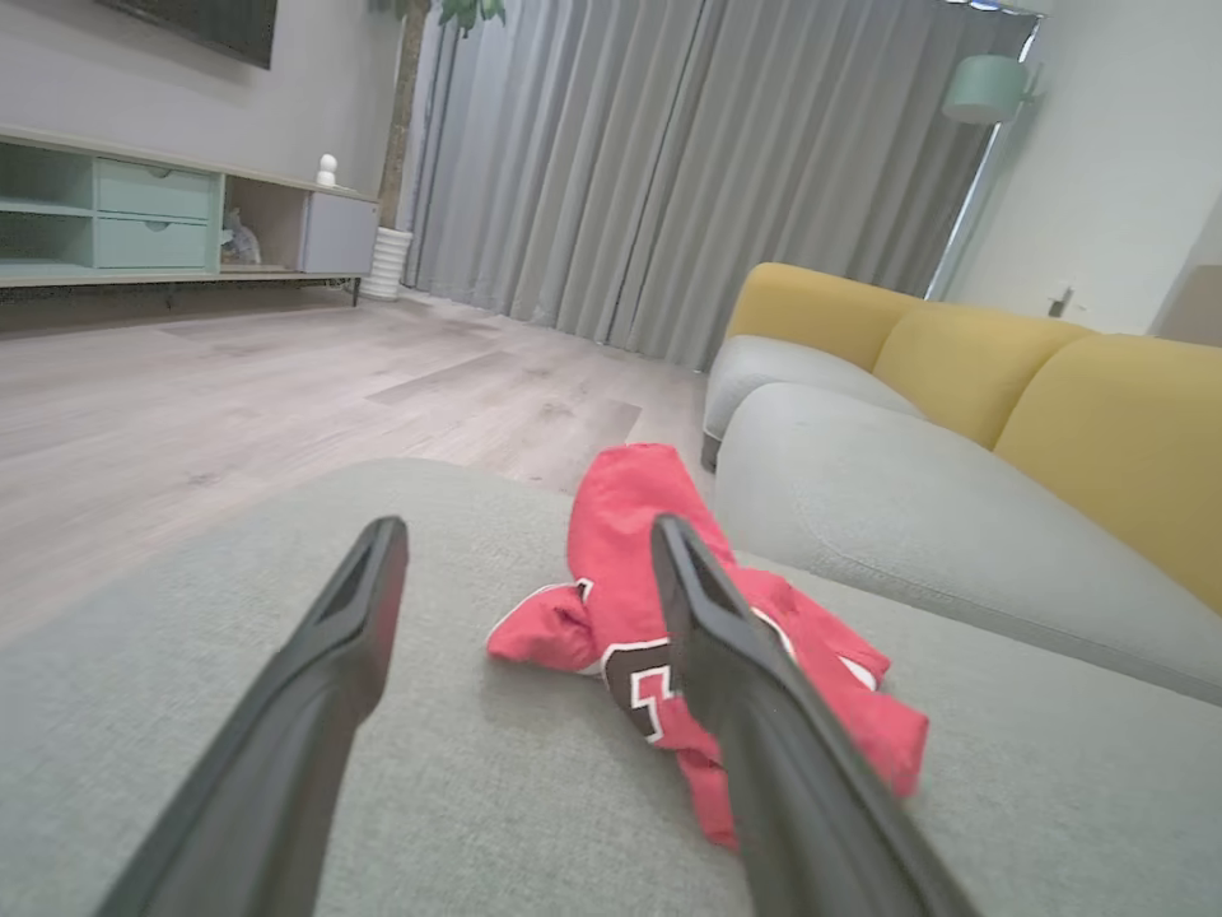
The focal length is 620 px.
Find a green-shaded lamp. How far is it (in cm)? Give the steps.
Position in the image: (985, 97)
Opposite edges: (949, 87), (1026, 91)
Size in pixels = √((1026 - 949)² + (91 - 87)²) = 77 px
Actual size ≈ 29.0 cm
Depth = focal length · actual size / size in pixels = 620 · 29.0 / 77 = 233.5 cm
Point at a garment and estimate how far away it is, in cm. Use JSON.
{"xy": [583, 628], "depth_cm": 26.3}
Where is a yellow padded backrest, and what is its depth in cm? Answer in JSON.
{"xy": [1178, 434], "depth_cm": 94.0}
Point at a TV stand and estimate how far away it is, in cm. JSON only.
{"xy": [41, 208], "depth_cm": 148.0}
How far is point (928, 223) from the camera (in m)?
3.09
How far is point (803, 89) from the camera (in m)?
3.07
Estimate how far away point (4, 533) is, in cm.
86.2
